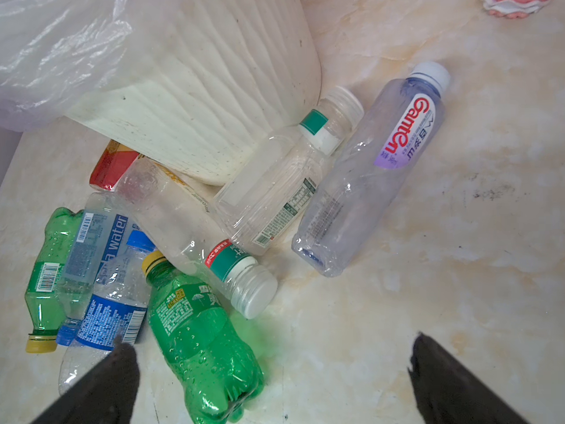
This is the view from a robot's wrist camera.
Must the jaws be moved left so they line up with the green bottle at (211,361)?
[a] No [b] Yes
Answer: [b] Yes
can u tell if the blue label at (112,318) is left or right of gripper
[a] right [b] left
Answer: [b] left
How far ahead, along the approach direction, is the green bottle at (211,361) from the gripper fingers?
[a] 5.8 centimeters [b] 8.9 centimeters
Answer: [b] 8.9 centimeters
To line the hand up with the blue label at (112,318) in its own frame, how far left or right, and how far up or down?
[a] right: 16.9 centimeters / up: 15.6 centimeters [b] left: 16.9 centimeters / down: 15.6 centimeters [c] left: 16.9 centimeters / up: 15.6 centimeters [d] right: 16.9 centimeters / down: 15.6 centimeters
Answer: [b] left: 16.9 centimeters / down: 15.6 centimeters
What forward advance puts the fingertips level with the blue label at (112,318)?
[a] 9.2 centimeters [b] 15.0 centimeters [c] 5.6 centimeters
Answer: [b] 15.0 centimeters
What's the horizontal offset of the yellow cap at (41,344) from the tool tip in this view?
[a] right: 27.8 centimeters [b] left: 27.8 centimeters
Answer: [b] left: 27.8 centimeters
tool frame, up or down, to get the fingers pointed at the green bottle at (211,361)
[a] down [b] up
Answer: [a] down
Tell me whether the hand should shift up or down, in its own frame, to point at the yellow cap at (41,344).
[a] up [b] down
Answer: [b] down
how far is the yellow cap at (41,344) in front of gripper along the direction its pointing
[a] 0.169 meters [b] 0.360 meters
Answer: [a] 0.169 meters
